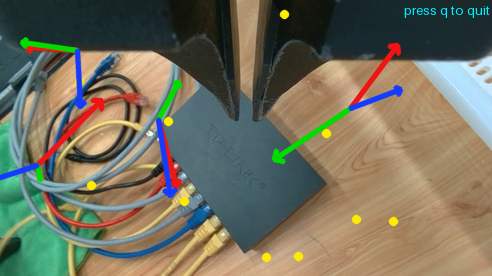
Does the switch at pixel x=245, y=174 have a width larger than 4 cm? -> yes
